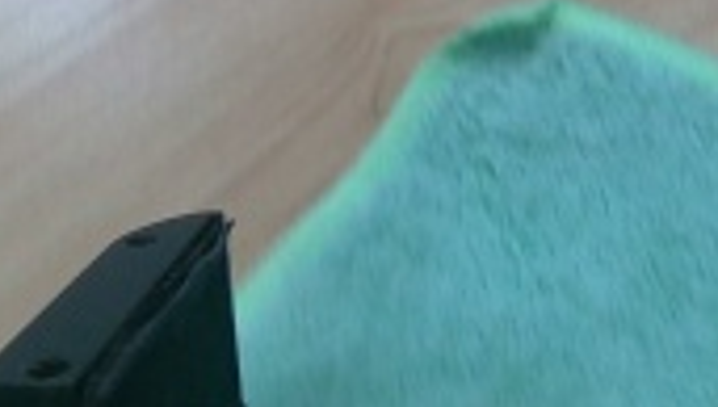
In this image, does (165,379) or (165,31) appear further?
(165,31)

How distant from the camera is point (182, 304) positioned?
0.296 ft

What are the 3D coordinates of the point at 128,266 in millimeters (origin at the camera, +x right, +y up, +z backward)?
(-22, -6, -93)

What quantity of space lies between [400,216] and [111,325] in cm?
8.6

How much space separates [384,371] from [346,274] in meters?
0.02

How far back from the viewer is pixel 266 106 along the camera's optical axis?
178mm

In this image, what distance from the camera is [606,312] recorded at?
5.82 inches

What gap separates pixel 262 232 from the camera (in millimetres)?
163

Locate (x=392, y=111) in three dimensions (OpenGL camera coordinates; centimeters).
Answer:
(0.7, 1.7, -17.5)

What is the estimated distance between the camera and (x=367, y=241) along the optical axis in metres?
0.16

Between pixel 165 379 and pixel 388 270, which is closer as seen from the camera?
pixel 165 379

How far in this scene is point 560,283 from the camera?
0.498ft

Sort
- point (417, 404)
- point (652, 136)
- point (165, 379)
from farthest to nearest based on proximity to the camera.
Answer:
point (652, 136) > point (417, 404) > point (165, 379)

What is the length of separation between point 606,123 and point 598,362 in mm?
49

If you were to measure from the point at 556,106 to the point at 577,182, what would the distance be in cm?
1.7

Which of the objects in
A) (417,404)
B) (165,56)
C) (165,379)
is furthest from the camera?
(165,56)

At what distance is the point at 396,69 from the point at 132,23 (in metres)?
0.06

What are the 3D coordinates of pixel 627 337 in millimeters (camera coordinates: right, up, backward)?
(44, -22, -145)

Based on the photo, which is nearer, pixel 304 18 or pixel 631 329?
pixel 631 329

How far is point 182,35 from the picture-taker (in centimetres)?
18.9

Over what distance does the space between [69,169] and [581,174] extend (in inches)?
3.67

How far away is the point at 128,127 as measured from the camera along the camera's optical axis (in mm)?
178

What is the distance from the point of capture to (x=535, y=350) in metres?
0.15
